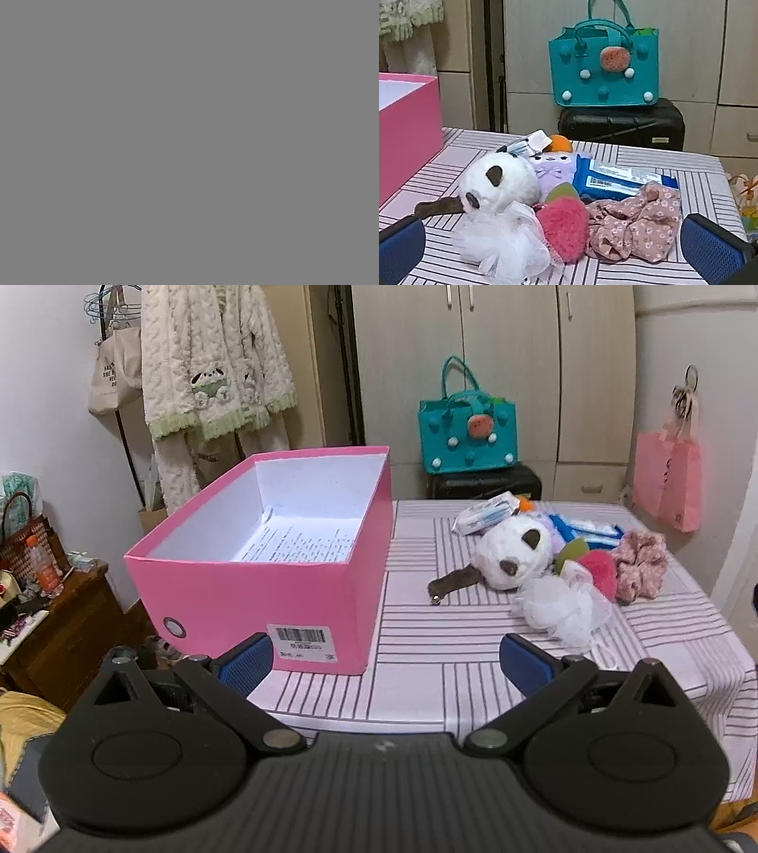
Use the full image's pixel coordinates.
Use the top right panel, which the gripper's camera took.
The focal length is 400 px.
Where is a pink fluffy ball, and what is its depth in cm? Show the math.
Location: (566, 227)
Edge pixels: (543, 233), (588, 214)
Size in pixels = √((588 − 543)² + (233 − 214)²) = 49 px
True size ≈ 4.4 cm
Depth = focal length × true size / size in pixels = 400 × 4.4 / 49 = 35.9 cm
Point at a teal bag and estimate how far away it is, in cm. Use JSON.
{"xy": [603, 66], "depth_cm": 104.9}
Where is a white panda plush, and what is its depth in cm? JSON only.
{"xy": [499, 182], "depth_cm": 38.2}
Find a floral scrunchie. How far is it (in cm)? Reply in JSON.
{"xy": [635, 221], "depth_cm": 36.3}
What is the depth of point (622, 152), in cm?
57.9
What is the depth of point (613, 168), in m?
0.478
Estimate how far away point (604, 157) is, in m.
0.569
